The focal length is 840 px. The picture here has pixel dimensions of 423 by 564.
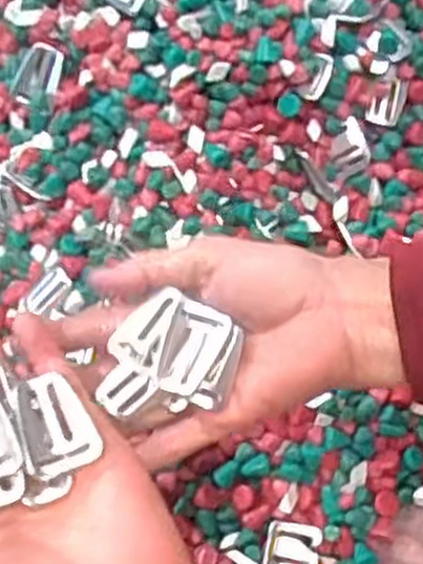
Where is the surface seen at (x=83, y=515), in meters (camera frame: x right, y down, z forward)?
(-0.045, 0.084, 0.305)

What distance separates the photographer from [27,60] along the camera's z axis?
21.00 inches

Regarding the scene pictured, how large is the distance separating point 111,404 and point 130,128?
205 mm

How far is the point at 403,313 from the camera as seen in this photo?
345 mm

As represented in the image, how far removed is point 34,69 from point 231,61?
127 millimetres

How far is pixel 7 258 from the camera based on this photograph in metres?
0.56

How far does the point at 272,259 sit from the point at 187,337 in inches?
1.98

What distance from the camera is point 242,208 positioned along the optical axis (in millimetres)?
511

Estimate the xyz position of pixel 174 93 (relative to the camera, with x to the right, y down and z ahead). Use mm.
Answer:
(-21, -111, 502)

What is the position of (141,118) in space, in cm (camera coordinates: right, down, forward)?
(-4.1, -9.7, 51.0)

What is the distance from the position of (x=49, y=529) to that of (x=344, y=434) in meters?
0.21

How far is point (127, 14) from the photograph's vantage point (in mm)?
510

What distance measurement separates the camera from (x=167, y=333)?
36.9 centimetres

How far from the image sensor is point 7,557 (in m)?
0.29

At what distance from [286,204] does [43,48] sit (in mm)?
174

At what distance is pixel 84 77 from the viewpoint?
1.715 ft

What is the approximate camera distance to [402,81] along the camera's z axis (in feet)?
1.71

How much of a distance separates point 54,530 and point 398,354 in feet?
0.50
